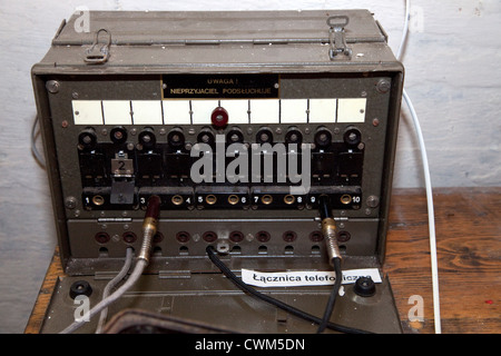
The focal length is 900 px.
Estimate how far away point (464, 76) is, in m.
1.177
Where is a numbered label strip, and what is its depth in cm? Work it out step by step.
Position in the image: (208, 105)
Opposite edges: (75, 111), (364, 111)
Size in pixels = 364 - 75 = 289 px
True size ≈ 30.4 cm
Distance from the camera = focal length × true size / size in pixels = 900 × 30.4 / 289 = 94.7 cm
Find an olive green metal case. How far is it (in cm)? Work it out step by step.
Position in the image: (176, 107)
Opposite edges: (46, 144), (390, 167)
Size in pixels = √((390 - 46)² + (167 - 144)²) = 345 px
True size ≈ 36.9 cm
Distance from the camera = focal length × true size / size in pixels = 900 × 36.9 / 345 = 96.3 cm
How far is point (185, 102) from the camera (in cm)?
93.9
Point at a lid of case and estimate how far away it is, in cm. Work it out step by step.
Position in the image: (216, 27)
Opposite edges: (59, 30), (376, 27)
Size in pixels = √((376 - 59)² + (30 - 27)²) = 317 px
True size ≈ 35.6 cm
Distance from the camera = focal length × true size / size in pixels = 900 × 35.6 / 317 = 101.1 cm
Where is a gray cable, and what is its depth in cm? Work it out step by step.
Position in the image: (111, 296)
Opposite edges: (59, 333), (147, 264)
Size in pixels = √((147 - 59)² + (333 - 264)²) = 112 px
True size ≈ 11.2 cm
Distance from the camera = focal length × true size / size in pixels = 900 × 11.2 / 112 = 90.0 cm
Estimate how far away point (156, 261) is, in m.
1.013
